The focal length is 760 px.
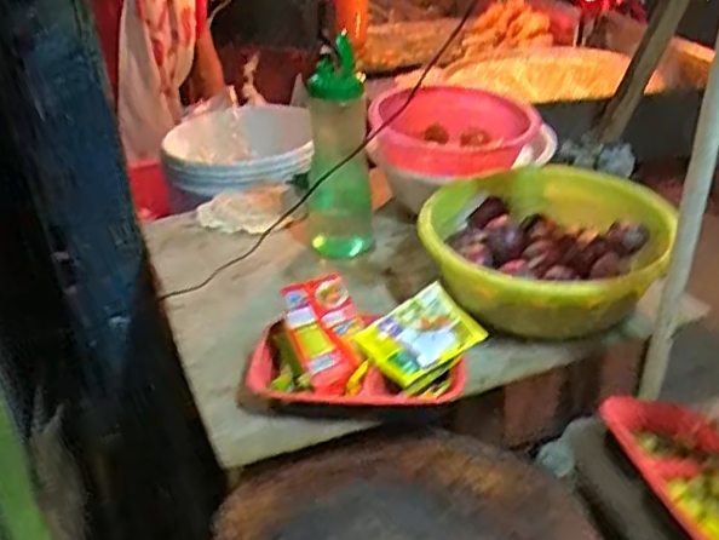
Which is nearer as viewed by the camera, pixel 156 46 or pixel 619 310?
pixel 619 310

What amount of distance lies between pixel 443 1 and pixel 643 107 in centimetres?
106.5

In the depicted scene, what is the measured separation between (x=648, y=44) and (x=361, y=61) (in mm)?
807

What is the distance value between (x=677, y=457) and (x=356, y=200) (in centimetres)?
53.6

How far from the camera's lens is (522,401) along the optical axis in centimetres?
96.7

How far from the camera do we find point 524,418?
0.97 metres

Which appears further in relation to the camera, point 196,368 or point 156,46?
point 156,46

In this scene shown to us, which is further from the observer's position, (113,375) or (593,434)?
(113,375)

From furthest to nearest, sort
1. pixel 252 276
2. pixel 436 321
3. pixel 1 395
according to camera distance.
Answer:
pixel 1 395
pixel 252 276
pixel 436 321

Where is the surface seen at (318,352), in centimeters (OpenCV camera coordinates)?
(-4.1, 8.4, 77.4)

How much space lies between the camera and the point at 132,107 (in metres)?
1.82

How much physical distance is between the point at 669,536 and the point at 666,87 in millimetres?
852

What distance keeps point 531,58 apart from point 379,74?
1.384 feet

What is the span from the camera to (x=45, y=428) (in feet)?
4.07

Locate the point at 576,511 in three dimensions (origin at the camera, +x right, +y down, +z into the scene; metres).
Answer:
(0.207, 0.230, 0.723)

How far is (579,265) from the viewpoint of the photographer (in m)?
0.84

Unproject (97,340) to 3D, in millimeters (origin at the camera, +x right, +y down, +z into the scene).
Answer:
(-402, 109, 1165)

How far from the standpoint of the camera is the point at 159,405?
1.30 meters

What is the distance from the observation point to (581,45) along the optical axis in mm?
1797

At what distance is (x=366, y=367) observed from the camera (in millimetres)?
777

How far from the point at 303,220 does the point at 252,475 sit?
1.349ft

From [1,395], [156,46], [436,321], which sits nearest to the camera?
[436,321]

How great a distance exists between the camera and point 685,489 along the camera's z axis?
0.65 metres
